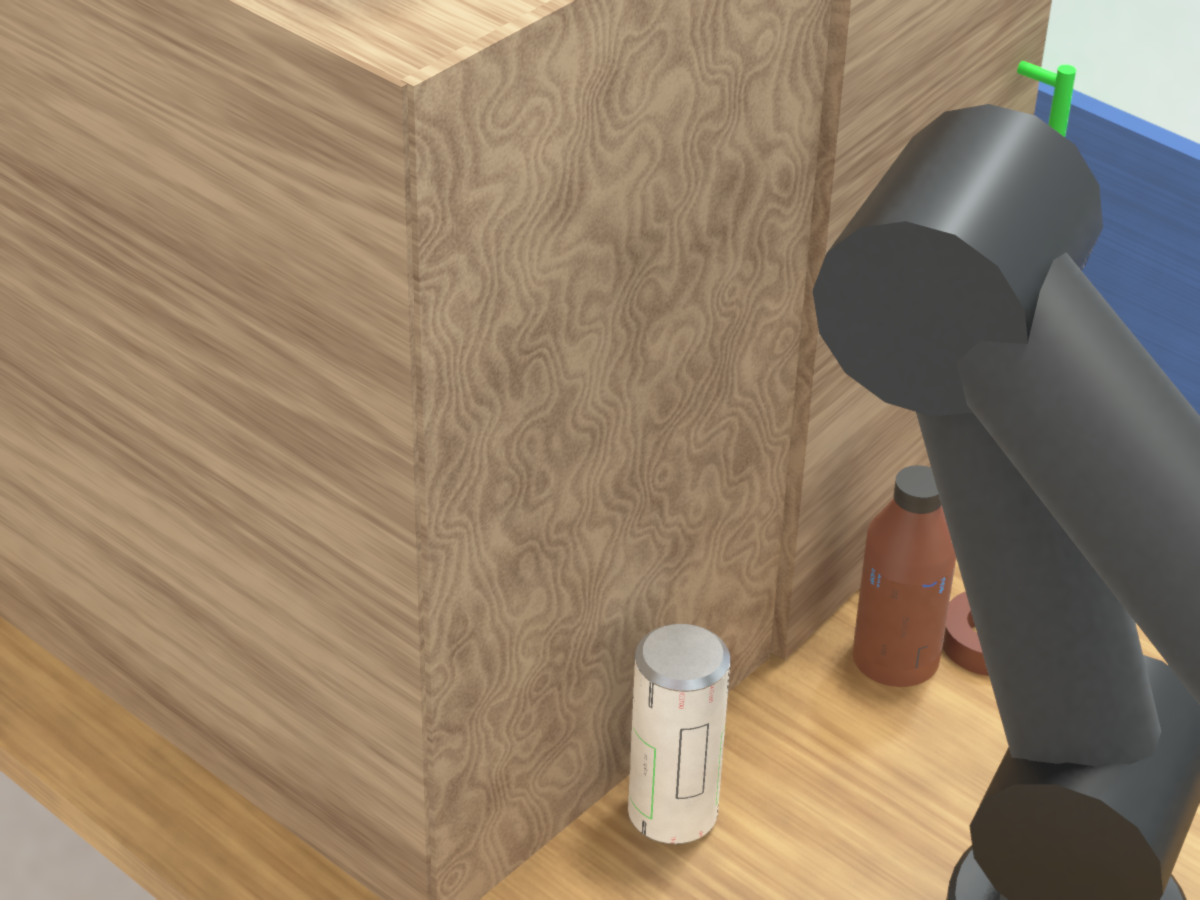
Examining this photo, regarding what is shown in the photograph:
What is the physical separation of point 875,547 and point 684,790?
19.9 centimetres

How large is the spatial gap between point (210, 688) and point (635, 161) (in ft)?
1.425

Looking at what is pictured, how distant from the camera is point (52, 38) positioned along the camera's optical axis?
3.887 ft

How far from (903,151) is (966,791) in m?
0.465

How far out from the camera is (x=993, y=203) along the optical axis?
108.3cm

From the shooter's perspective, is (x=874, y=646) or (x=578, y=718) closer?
(x=578, y=718)

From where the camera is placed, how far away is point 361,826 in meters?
1.358

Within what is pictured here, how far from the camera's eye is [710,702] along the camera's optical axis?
4.425ft

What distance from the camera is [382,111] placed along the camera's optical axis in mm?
1035

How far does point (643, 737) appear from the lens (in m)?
1.373

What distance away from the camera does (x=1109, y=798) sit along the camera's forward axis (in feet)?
3.990

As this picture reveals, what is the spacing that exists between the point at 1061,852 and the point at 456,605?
33.5 cm

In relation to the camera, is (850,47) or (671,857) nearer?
(850,47)

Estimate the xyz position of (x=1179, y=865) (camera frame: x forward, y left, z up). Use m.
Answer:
(1.418, -0.338, -0.242)

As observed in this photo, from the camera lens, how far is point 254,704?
4.513 ft

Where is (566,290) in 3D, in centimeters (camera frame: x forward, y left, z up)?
(117.6, 1.6, 7.7)

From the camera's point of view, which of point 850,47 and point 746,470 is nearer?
point 850,47

